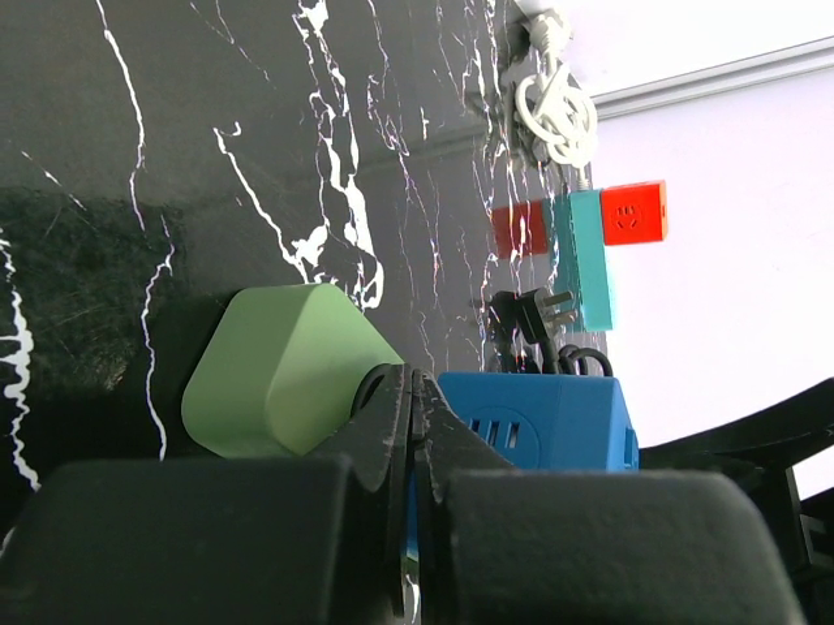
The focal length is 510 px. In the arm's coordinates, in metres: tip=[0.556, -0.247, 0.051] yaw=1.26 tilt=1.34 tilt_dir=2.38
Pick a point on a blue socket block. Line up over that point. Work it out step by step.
Blue socket block: at (545, 422)
Where the gripper would land: (310, 385)
Offset right in the image: about 0.017 m
Offset up in the image: about -0.011 m
Image right, in the arm's axes = (cos(yaw), sin(yaw)) = (cos(1.26), sin(1.26)) = (0.306, 0.952)
Image up, in the arm's axes = (-sin(yaw), cos(yaw)) = (-0.952, 0.306)
Move = offset right * image right + offset up * image up = 0.017 * (0.306, 0.952) + (-0.011) * (-0.952, 0.306) = (0.016, 0.013) m
Goal = tip + move = (0.556, -0.247) + (0.016, 0.013) = (0.572, -0.234) m
Length of the move = sqrt(0.016^2 + 0.013^2) = 0.021 m
Lined up to begin with (within 0.02 m)? 0.021 >= 0.02, so no
